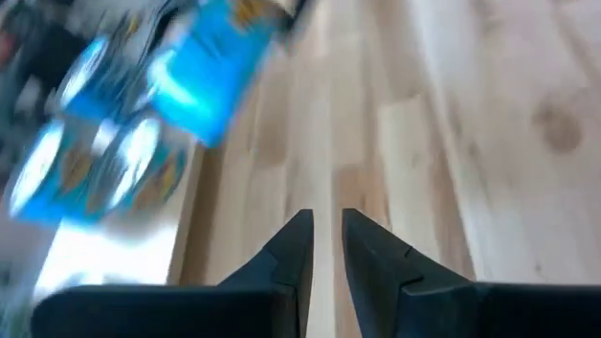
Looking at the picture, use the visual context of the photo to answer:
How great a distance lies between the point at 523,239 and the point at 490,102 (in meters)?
0.10

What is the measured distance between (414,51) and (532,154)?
13.2cm

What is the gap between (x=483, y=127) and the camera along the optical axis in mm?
211

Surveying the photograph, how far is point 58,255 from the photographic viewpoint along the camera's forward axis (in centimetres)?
32.2

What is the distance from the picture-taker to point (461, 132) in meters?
0.22

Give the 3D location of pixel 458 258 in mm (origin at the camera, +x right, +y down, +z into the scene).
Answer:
(95, 54, 184)

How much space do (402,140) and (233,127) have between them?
0.627ft

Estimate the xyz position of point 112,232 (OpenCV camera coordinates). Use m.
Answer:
(-0.179, 0.060, 0.294)

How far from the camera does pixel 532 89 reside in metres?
0.21

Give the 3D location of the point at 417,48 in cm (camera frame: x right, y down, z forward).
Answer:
(10.3, -10.6, 27.0)

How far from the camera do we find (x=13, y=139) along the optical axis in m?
2.95

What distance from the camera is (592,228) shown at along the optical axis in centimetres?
16.0

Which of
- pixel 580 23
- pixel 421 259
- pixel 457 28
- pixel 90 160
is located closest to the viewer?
pixel 421 259

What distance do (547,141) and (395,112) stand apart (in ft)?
0.34

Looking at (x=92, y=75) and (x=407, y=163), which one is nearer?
(x=407, y=163)

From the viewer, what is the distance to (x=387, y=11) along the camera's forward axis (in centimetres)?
31.1

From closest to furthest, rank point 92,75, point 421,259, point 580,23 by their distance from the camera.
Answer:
point 421,259
point 580,23
point 92,75

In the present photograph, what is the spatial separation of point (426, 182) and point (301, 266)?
0.569 ft

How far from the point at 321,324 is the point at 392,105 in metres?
0.18

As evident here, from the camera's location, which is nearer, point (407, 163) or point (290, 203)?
point (407, 163)

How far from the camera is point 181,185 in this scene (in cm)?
27.4

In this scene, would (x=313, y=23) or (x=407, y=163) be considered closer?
(x=407, y=163)

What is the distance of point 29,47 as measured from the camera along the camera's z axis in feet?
8.99
